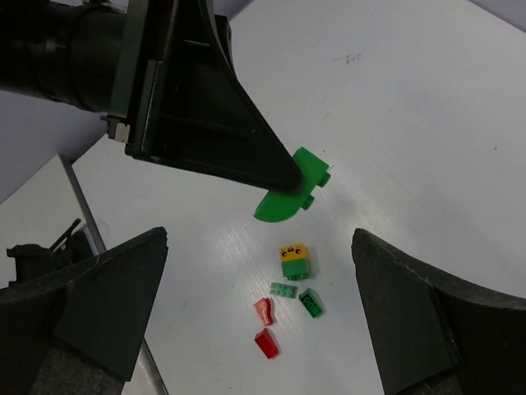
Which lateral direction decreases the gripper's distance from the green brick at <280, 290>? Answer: right
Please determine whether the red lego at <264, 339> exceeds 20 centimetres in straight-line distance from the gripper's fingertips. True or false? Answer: true
